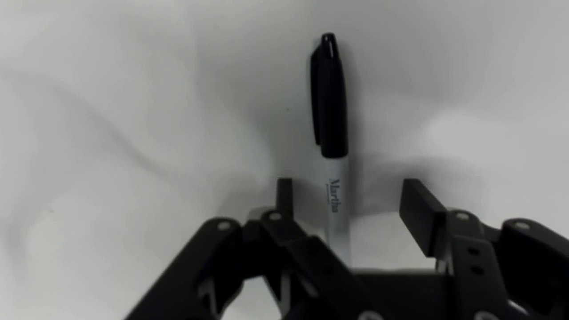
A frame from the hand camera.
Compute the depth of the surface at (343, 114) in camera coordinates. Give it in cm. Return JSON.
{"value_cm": 15.4}
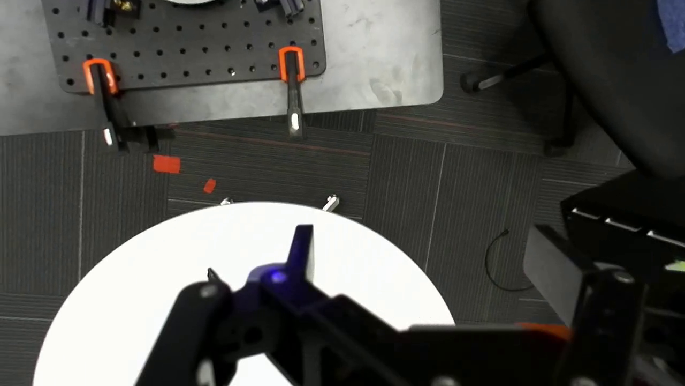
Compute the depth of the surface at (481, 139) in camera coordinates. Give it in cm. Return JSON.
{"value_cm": 138.0}
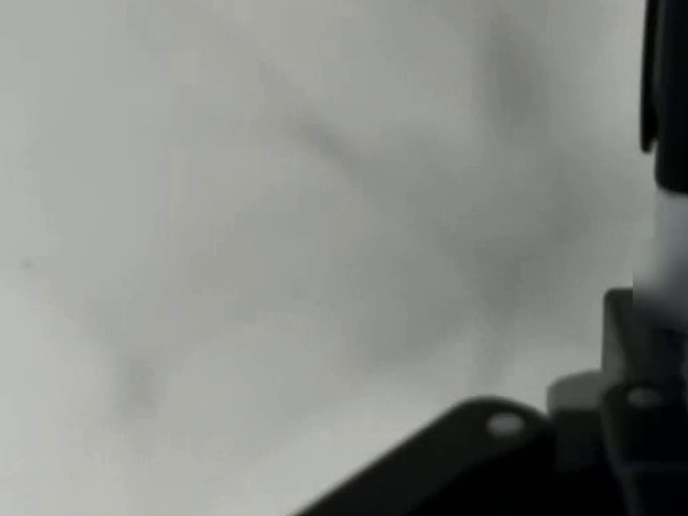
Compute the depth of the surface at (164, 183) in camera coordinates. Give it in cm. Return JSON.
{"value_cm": 30.0}
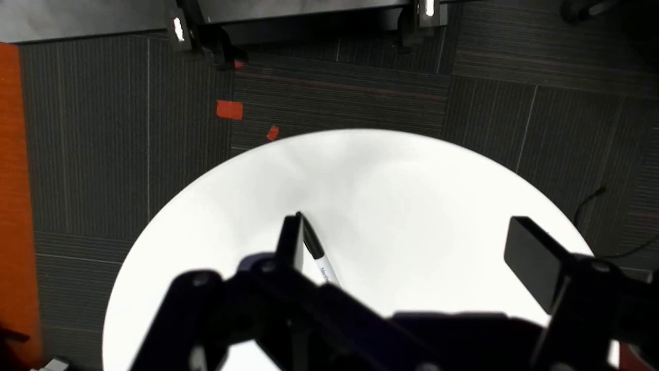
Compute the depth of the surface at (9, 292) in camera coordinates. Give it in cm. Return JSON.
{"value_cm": 125.2}
